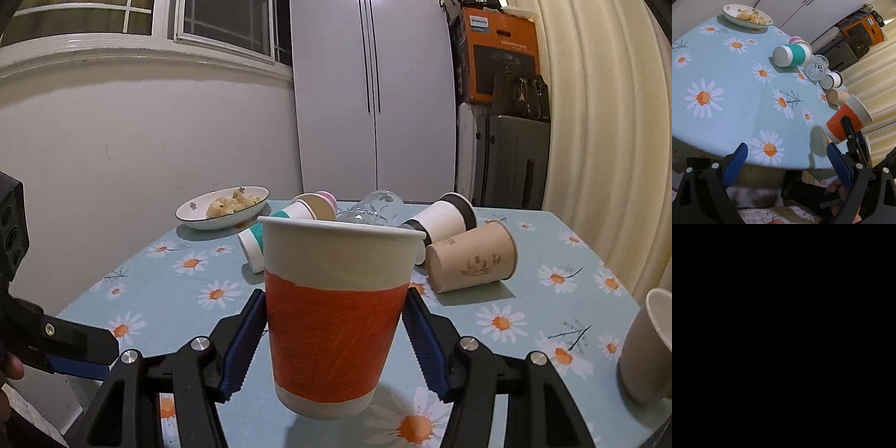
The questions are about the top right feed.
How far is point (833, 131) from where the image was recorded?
0.185m

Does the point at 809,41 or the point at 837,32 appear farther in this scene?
the point at 809,41

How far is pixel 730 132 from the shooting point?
13.5 cm

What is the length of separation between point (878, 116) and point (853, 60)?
0.717 meters

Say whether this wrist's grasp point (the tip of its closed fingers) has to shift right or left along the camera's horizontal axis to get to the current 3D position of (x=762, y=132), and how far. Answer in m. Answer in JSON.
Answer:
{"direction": "left", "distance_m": 0.039}

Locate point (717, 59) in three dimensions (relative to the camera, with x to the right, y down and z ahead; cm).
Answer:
(-12.8, -10.2, 15.9)

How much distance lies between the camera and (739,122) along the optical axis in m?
0.150

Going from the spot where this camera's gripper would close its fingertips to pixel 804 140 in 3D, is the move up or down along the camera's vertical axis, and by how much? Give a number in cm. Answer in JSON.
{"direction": "down", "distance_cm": 2.1}

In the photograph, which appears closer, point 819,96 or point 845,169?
point 845,169

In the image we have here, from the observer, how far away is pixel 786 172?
0.600 meters

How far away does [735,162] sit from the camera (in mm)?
79

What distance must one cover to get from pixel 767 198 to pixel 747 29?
0.785 metres

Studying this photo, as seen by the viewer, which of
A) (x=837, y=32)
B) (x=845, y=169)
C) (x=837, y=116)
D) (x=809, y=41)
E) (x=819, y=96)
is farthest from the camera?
(x=809, y=41)

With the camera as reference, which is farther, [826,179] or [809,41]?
[809,41]

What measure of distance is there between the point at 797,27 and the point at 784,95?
4.818 feet

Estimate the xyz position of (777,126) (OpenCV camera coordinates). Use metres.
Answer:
(-0.011, 0.026, 0.189)

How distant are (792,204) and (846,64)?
148.4 centimetres

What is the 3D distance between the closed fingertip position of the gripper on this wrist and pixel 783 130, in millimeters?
65

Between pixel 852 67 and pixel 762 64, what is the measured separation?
4.115 ft

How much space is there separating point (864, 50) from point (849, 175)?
1439 mm

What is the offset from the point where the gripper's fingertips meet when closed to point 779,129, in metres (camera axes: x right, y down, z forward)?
(-0.013, -0.007, 0.060)

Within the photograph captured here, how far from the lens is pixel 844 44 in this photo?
849mm

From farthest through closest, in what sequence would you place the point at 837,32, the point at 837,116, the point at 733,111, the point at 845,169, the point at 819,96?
the point at 837,32
the point at 819,96
the point at 837,116
the point at 733,111
the point at 845,169

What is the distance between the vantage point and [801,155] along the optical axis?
196 mm

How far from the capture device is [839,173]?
7.3 centimetres

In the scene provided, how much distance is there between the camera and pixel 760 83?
0.202 metres

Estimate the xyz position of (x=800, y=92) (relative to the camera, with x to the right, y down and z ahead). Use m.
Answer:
(0.041, -0.050, 0.269)
